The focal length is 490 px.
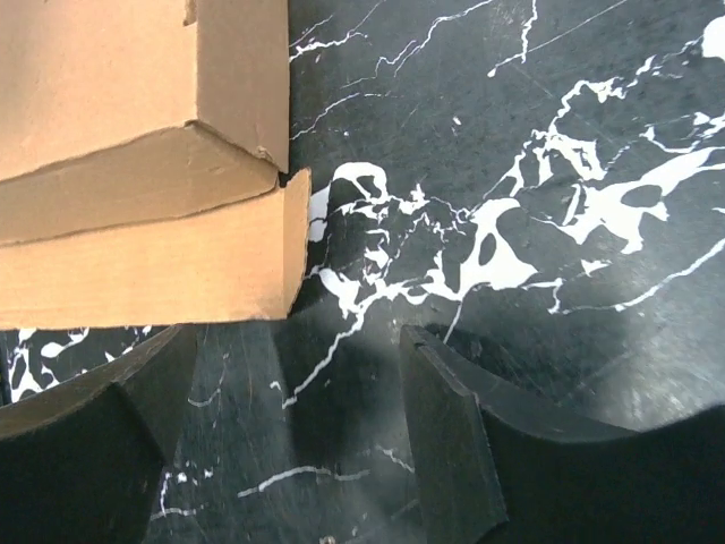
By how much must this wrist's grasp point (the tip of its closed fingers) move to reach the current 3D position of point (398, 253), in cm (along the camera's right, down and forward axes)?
(3.3, -2.5, 1.7)

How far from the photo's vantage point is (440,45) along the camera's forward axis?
0.545ft

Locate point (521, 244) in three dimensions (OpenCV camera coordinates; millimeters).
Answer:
(47, -8, 151)

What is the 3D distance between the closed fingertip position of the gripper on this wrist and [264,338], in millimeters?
37

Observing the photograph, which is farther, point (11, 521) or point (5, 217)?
point (5, 217)

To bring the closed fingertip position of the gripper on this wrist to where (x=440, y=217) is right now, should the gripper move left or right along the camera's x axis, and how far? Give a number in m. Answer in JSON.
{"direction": "right", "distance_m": 0.046}

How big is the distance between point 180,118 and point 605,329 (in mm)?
132

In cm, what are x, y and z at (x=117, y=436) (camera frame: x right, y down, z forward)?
(-4.6, 3.1, 8.7)

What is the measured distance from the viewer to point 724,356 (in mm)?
131

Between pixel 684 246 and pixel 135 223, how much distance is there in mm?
197

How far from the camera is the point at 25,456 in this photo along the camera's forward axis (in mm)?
59

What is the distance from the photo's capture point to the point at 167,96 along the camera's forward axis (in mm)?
137

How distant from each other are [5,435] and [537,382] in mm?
130

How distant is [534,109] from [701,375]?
8.6 cm

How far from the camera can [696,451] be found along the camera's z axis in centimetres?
4.1

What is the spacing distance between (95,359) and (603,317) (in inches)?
7.98

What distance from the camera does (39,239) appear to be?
0.750ft

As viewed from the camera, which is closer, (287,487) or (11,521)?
(11,521)

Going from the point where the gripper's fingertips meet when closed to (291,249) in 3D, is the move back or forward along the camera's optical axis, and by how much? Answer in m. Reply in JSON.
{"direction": "forward", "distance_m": 0.028}

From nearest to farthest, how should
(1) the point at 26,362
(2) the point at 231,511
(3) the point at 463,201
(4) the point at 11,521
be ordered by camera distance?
(4) the point at 11,521, (3) the point at 463,201, (2) the point at 231,511, (1) the point at 26,362

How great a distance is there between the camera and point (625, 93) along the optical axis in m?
0.14

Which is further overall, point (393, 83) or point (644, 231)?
point (393, 83)

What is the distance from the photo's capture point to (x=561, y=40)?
153mm

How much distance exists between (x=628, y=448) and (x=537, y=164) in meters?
0.12

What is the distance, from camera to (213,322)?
190 mm

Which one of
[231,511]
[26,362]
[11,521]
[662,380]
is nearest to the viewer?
[11,521]

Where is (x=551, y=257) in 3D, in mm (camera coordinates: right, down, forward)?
(54, -4, 148)
